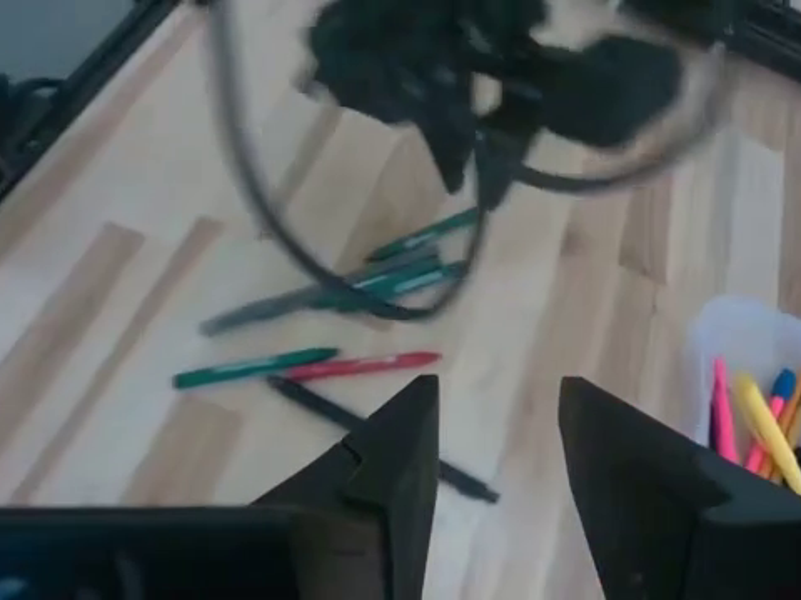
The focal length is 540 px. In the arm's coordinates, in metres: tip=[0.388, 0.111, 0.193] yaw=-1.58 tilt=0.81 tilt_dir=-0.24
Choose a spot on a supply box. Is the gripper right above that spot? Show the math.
Supply box: at (800, 419)
Spot straight below the gripper: (379, 489)
Error right in the image ≈ 0.276 m
Error up in the image ≈ 0.050 m
Image right, in the arm's axes = (cos(yaw), sin(yaw)) = (cos(-1.58), sin(-1.58)) = (-0.009, -1.000)
Image up, in the arm's axes = (-sin(yaw), cos(yaw)) = (1.000, -0.009)
Move = error right × image right + error up × image up = 0.276 × (-0.009, -1.000) + 0.050 × (1.000, -0.009) = (0.048, -0.276) m
New position = tip + move = (0.388, 0.111) + (0.048, -0.276) = (0.436, -0.165) m
Length of the move = √(0.048² + (-0.276)²) = 0.280 m
Lined up (within 0.02 m)? 0.280 ≥ 0.02, so no
